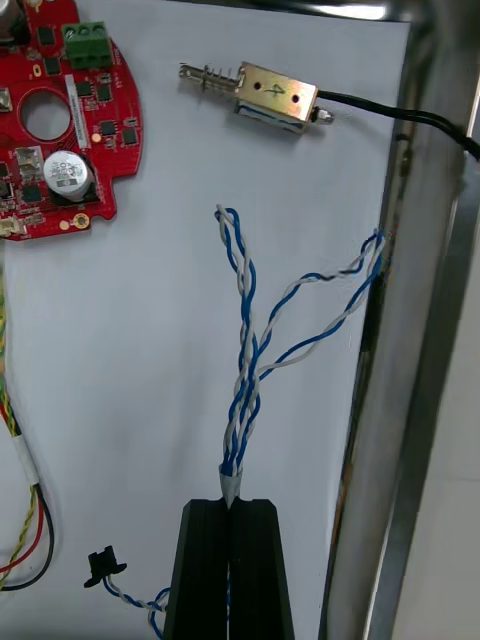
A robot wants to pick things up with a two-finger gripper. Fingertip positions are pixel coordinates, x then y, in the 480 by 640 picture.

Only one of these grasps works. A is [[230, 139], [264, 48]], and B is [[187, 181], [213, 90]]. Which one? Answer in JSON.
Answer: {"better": "A", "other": "finger_hits_object"}

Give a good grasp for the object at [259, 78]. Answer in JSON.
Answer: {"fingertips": [[229, 140], [259, 47]]}

